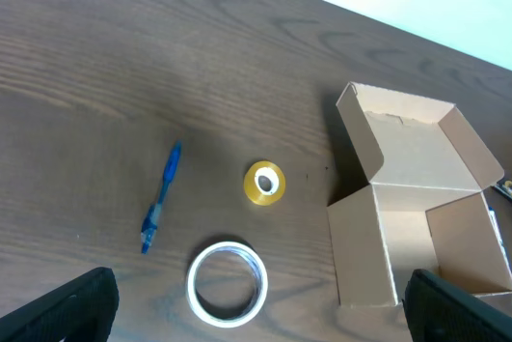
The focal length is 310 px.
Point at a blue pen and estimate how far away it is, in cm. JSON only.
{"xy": [150, 223], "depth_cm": 35.3}
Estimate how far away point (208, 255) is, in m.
0.37
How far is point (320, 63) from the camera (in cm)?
55.3
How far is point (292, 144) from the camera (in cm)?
47.0
